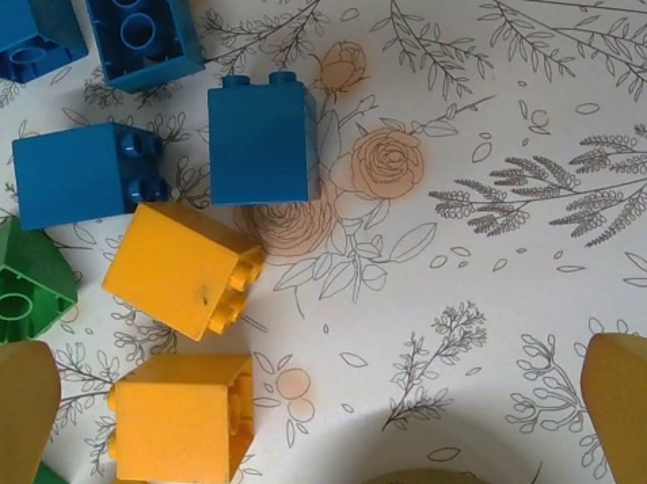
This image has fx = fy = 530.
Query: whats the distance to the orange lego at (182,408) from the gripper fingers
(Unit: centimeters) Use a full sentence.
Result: The orange lego at (182,408) is located 9.8 cm from the end effector's fingertips.
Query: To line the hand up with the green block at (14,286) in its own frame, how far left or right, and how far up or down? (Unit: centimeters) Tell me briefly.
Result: Move 11.0 cm to the left and 5.0 cm down.
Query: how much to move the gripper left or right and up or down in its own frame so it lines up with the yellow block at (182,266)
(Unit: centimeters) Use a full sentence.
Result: Move the gripper 4.3 cm to the left and 3.1 cm down.
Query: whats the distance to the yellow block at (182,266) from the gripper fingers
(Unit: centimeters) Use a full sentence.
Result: The yellow block at (182,266) is located 8.9 cm from the end effector's fingertips.
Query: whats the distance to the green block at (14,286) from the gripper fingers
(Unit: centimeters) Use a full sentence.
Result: The green block at (14,286) is located 14.8 cm from the end effector's fingertips.
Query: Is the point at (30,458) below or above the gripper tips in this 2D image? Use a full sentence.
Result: The point at (30,458) appears below the gripper tips in the 2D image.
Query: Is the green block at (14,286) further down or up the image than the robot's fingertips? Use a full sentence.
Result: The green block at (14,286) is further up in the image.
